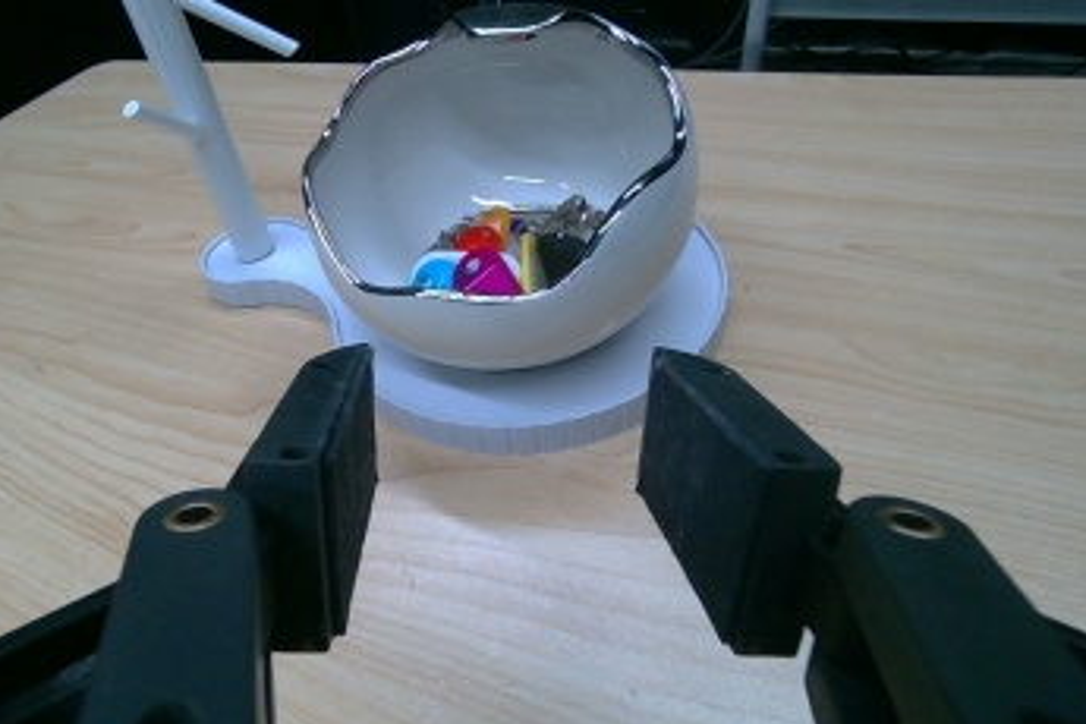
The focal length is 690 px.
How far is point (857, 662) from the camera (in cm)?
6.6
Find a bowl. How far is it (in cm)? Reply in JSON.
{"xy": [505, 146], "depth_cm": 29.4}
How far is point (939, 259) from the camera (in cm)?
28.2
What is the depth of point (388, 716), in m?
0.19
